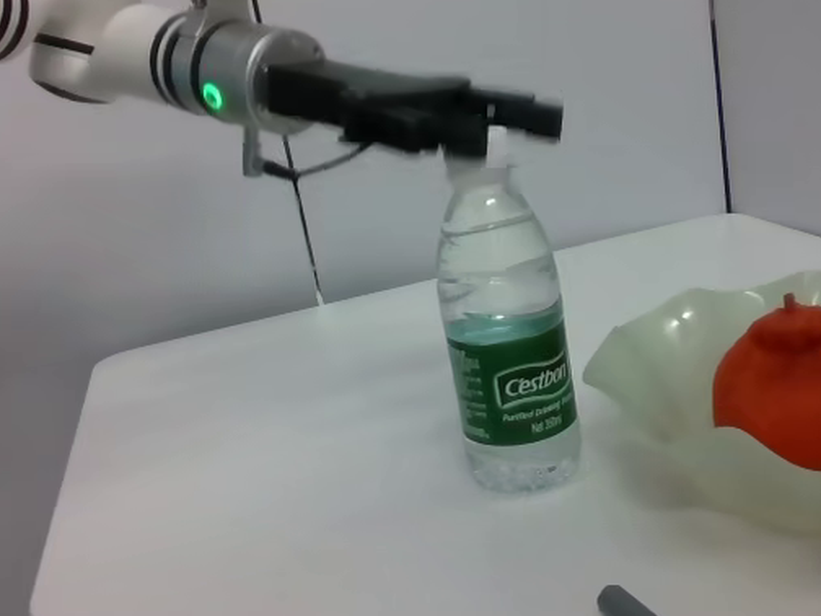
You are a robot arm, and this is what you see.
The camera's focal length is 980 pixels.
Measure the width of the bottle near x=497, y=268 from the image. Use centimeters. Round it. 6 cm
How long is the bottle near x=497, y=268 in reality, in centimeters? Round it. 16 cm
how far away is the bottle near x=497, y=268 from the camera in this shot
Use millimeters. 460 mm
